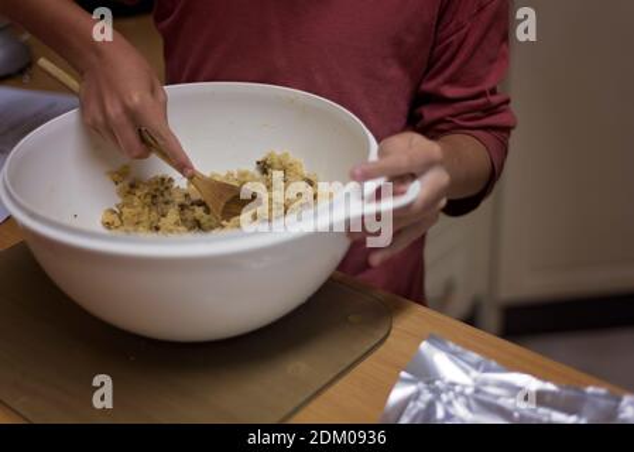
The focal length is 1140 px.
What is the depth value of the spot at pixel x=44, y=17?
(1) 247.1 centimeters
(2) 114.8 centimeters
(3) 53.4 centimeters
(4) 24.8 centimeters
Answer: (2)
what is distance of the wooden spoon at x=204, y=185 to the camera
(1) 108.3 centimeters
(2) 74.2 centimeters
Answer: (1)
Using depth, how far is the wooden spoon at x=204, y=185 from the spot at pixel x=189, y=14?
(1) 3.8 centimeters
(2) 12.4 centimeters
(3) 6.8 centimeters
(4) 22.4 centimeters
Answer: (4)
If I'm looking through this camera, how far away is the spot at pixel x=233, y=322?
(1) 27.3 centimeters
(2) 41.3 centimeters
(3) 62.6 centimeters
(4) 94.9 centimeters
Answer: (4)
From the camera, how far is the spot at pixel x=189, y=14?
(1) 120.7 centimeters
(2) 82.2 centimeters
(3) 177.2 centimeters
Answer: (1)
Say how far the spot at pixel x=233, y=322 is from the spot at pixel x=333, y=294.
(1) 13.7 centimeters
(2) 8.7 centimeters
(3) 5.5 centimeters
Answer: (1)
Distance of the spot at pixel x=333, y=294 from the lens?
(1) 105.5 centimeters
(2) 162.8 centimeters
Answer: (1)
